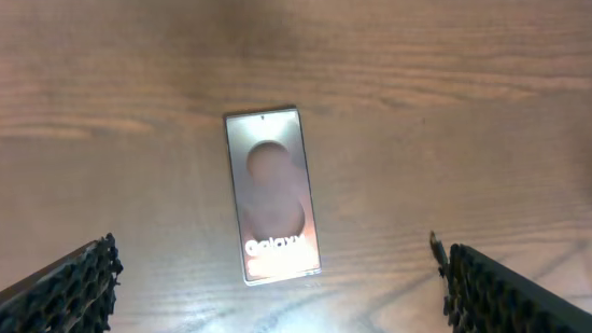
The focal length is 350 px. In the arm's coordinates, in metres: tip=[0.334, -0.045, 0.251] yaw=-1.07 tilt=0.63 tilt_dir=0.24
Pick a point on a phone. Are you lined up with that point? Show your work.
Phone: at (271, 188)
Where the gripper would land if it went straight down: (239, 211)
Offset right in the image ≈ 0.031 m
Offset up in the image ≈ 0.024 m
Image right, in the arm's axes = (cos(yaw), sin(yaw)) = (cos(-1.07), sin(-1.07)) = (0.480, -0.877)
Image up, in the arm's axes = (-sin(yaw), cos(yaw)) = (0.877, 0.480)
Move = offset right × image right + offset up × image up = 0.031 × (0.480, -0.877) + 0.024 × (0.877, 0.480) = (0.036, -0.016) m
Goal = tip + move = (0.334, -0.045) + (0.036, -0.016) = (0.370, -0.061) m
Distance to move = √(0.036² + (-0.016)²) = 0.039 m
Lined up (within 0.02 m)? 0.039 ≥ 0.02, so no
